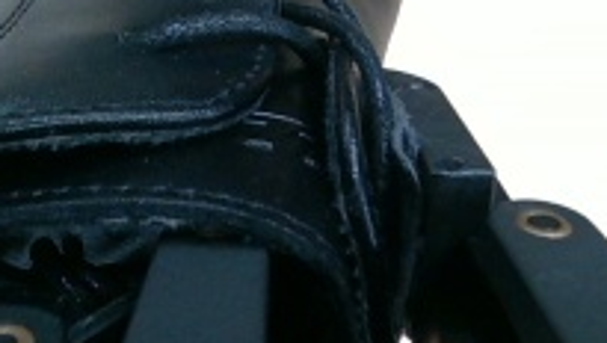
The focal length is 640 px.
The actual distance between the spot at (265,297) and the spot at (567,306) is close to 1 inch.
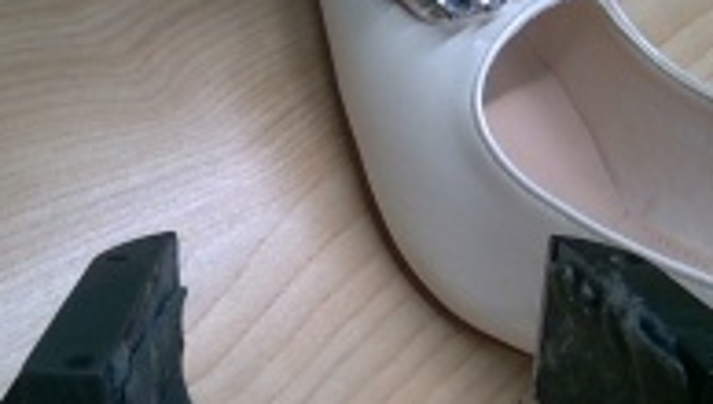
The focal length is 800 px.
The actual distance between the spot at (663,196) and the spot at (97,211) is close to 5 inches.
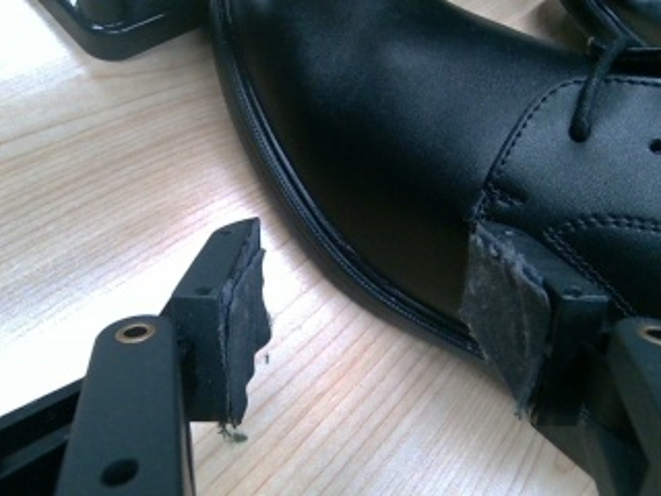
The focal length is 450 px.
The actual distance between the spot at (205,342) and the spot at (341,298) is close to 4 inches.
